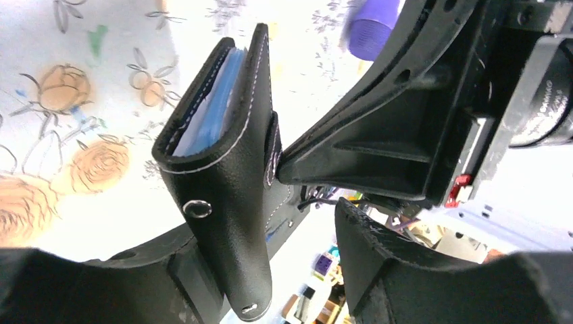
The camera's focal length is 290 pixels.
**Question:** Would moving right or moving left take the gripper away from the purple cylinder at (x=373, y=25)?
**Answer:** left

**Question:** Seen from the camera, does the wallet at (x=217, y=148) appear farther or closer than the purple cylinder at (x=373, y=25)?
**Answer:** closer

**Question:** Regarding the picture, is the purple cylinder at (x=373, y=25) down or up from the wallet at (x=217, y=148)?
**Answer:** up

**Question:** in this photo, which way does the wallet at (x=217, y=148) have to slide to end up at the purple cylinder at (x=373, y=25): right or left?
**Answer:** right

